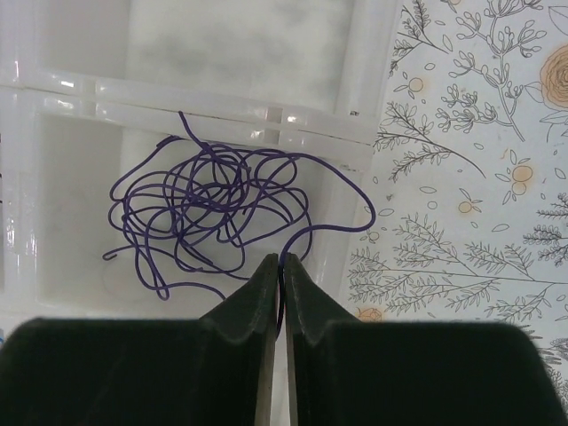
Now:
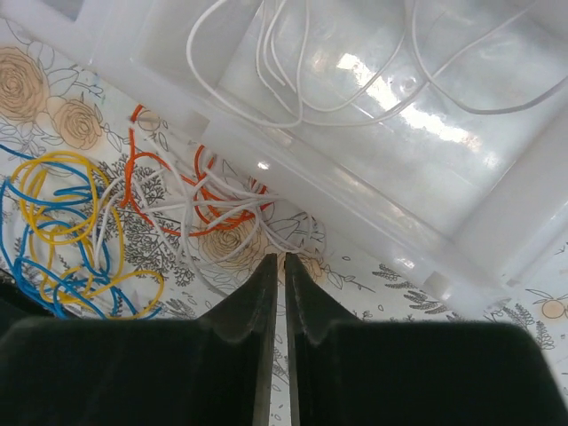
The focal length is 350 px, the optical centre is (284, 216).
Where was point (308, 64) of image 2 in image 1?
hidden
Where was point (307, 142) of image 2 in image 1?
hidden
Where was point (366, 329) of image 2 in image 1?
on the gripper
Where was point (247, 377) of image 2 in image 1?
on the gripper
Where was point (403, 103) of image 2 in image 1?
hidden
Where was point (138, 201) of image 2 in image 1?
out of view
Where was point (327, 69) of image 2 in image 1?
hidden
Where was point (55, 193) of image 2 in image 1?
out of view
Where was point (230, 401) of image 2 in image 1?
on the gripper
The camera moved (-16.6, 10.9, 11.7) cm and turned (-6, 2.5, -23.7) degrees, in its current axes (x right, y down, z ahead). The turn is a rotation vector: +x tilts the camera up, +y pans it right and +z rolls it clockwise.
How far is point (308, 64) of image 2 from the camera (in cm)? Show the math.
In image 1: hidden, so can't triangulate
Estimated depth ≈ 16.7 cm
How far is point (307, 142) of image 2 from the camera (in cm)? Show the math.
In image 1: hidden, so can't triangulate
Estimated depth ≈ 17.9 cm
